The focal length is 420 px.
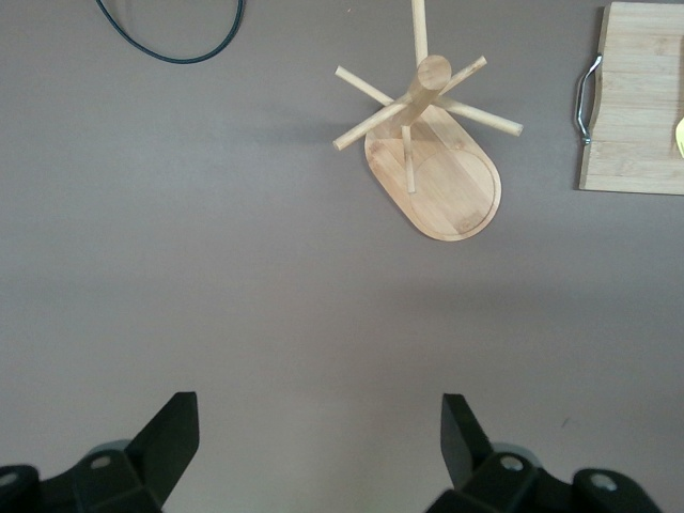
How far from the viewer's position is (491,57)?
562 mm

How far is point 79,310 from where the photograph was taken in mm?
635

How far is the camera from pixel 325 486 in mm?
675

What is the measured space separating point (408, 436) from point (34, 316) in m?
0.61

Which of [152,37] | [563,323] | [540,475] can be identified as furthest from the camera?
[563,323]

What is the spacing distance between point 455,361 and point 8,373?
0.71m

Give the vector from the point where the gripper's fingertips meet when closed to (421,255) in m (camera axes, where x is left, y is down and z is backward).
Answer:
(-0.122, -0.070, -0.444)

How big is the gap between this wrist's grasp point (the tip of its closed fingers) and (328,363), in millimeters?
485

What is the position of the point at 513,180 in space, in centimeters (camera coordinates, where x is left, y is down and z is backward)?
(-23.9, -11.6, -58.8)

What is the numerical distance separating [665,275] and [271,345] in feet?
1.95

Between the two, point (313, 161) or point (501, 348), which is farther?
point (501, 348)

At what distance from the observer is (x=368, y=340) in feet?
2.07

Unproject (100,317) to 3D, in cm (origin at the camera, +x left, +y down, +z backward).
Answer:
(37.8, 8.8, -63.6)

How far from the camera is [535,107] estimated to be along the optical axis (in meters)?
0.57

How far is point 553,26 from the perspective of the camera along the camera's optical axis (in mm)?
553

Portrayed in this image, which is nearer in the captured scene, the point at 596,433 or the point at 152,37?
the point at 152,37

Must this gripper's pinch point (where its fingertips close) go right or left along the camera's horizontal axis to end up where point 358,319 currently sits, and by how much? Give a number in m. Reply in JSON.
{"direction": "right", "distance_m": 0.030}

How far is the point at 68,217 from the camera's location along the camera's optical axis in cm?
61.1

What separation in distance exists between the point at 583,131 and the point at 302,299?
1.516 feet

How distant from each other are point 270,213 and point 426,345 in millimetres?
307

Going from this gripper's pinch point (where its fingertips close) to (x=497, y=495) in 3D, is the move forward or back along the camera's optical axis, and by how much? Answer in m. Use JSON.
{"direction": "back", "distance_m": 0.072}

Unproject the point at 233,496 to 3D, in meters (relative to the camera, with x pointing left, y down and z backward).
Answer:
(0.186, 0.390, -0.682)

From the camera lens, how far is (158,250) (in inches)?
24.26

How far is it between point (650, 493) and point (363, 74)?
788mm

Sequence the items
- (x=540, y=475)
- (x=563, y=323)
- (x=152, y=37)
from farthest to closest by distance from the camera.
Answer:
(x=563, y=323), (x=152, y=37), (x=540, y=475)

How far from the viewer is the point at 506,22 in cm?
55.4
